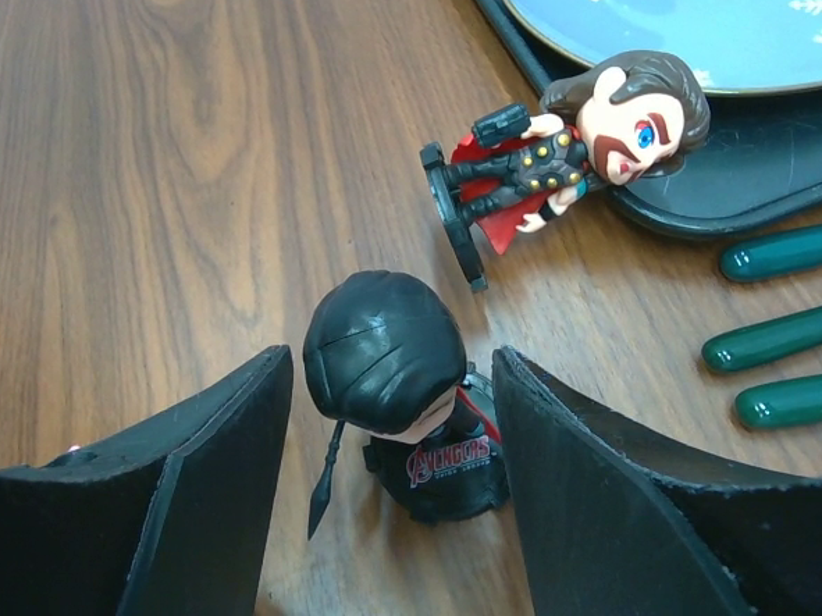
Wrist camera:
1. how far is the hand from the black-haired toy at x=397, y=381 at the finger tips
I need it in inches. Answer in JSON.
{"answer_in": 1.3}
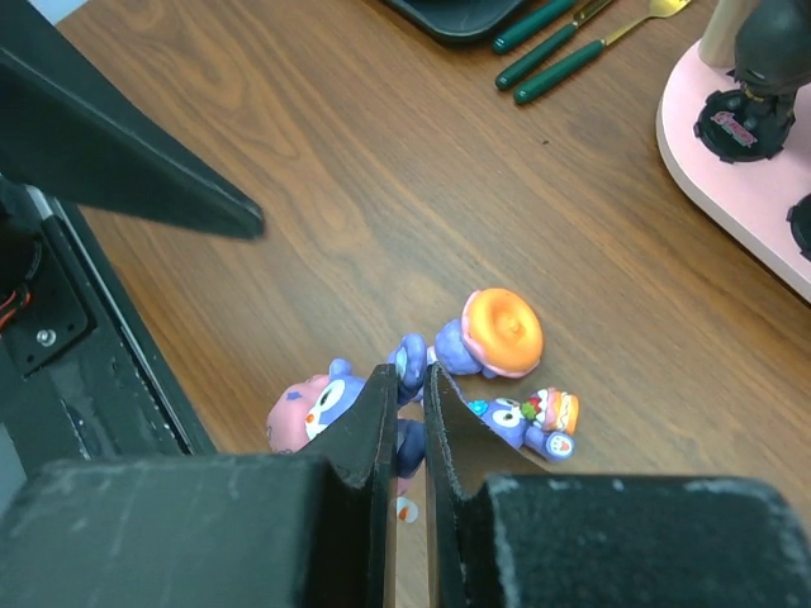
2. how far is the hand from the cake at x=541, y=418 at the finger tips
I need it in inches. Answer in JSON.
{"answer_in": 6.6}
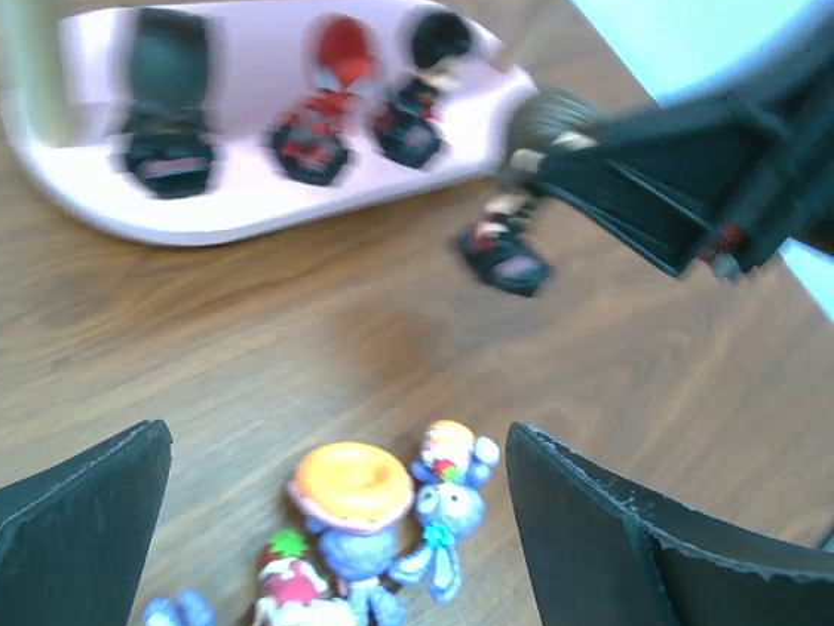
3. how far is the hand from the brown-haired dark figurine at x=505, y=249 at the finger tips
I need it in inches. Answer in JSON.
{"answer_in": 7.3}
